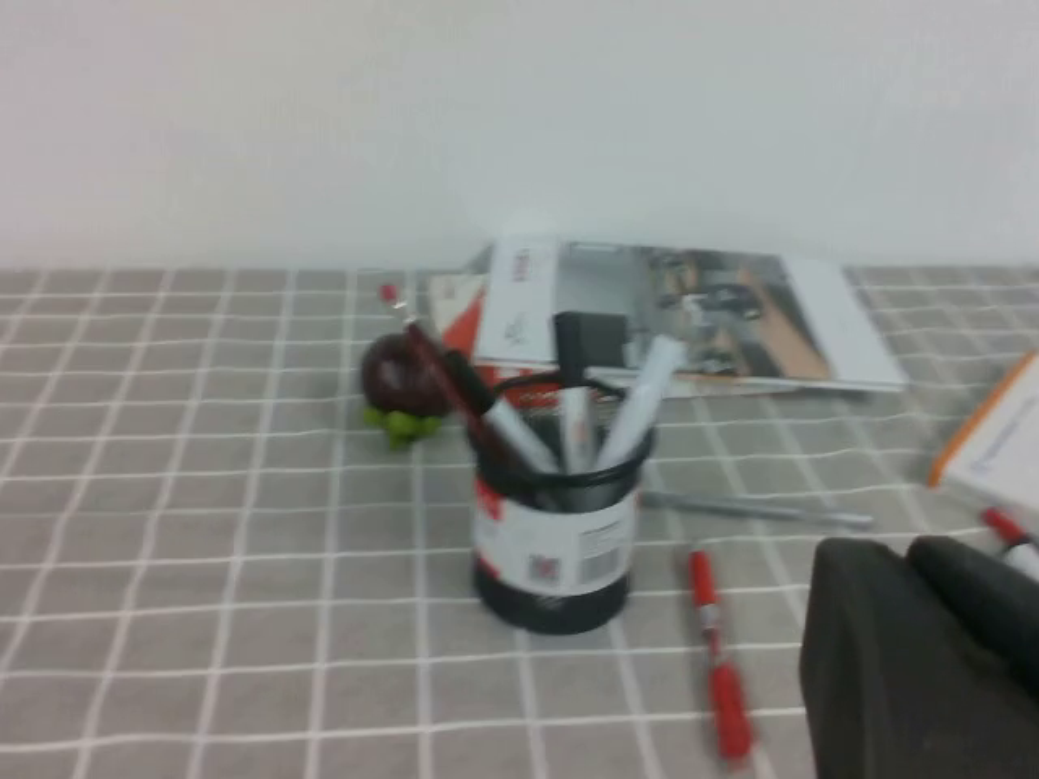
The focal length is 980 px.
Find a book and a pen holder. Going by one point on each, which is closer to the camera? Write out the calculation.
Book: pixel (767, 323), depth ≈ 71.6 cm
Pen holder: pixel (554, 534), depth ≈ 45.3 cm
Depths: 45.3 < 71.6
Closer: pen holder
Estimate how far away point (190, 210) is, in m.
0.798
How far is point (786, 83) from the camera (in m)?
0.751
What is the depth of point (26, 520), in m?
0.553
